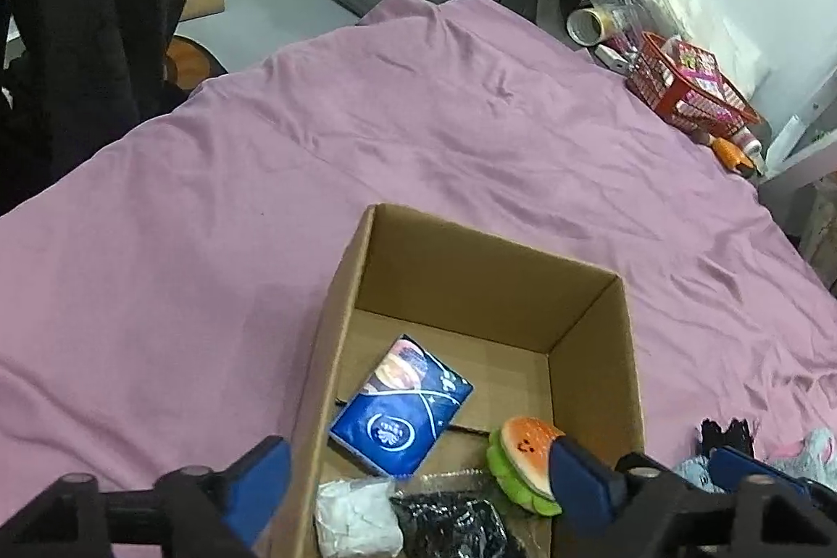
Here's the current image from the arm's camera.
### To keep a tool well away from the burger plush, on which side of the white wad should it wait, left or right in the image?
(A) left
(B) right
A

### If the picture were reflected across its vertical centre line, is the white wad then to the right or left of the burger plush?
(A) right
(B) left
A

